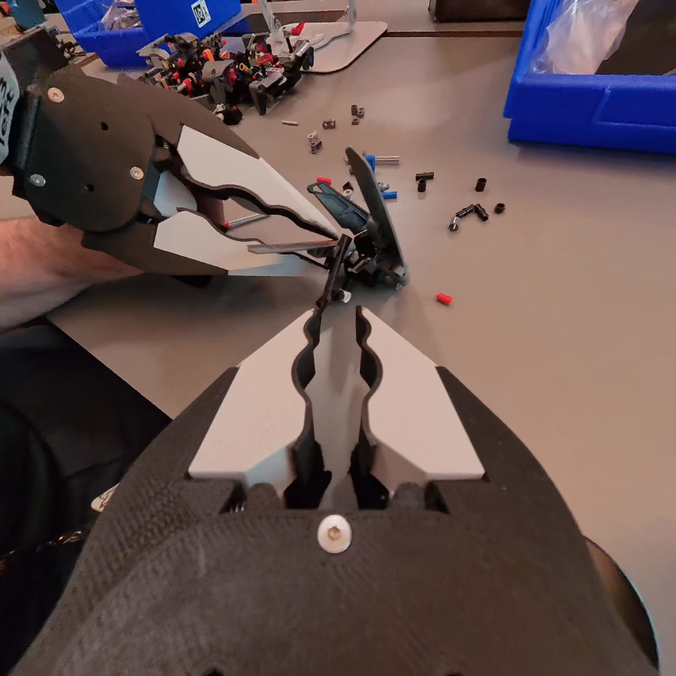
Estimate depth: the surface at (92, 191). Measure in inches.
5.8in

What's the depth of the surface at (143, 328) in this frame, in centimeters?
22.9cm

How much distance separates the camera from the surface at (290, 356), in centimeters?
9.8cm

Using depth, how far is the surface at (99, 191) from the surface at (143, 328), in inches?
4.5in

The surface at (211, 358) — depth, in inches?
8.0in

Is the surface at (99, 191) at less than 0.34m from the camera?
Yes

